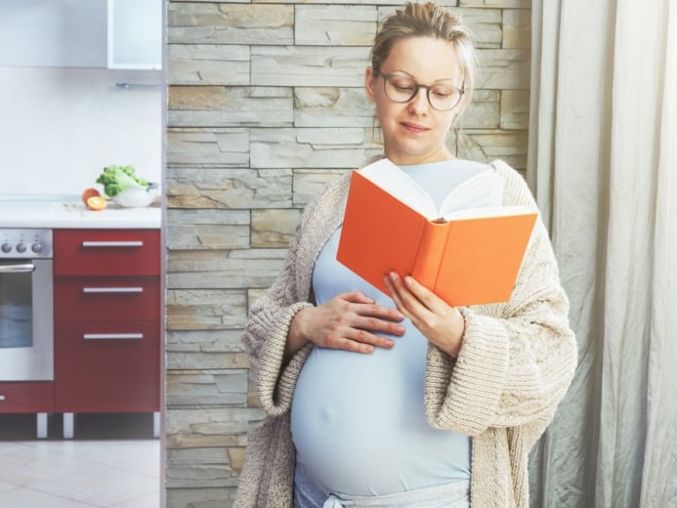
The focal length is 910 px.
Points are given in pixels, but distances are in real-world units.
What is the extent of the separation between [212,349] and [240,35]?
796 mm

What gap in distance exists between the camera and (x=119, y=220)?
3.78 meters

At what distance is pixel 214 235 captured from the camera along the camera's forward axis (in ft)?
7.62

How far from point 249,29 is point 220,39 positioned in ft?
0.25

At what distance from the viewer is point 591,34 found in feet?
6.86

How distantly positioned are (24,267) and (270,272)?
5.80ft

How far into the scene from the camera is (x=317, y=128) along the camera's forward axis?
2304 millimetres

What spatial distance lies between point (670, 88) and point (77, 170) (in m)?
3.20

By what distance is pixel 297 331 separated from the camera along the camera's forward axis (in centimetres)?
137

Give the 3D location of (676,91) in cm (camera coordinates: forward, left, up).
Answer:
(185, -68, 33)

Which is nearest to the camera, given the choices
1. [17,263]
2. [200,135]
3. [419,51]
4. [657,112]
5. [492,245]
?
[492,245]

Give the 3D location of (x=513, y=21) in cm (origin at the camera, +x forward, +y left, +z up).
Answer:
(232, -44, 59)

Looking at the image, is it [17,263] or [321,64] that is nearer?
[321,64]

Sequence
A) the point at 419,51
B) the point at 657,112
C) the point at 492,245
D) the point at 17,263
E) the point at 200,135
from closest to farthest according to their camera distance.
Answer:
the point at 492,245 < the point at 419,51 < the point at 657,112 < the point at 200,135 < the point at 17,263

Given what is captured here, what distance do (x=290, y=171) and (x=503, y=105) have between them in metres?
0.57

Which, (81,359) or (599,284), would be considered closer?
(599,284)

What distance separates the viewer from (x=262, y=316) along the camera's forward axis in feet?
4.85

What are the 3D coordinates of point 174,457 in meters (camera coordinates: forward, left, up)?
(2.37, 0.43, -0.53)

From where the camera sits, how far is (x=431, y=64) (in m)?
1.34

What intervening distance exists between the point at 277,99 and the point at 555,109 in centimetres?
68

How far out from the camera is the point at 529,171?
2302 mm

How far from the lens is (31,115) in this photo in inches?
172
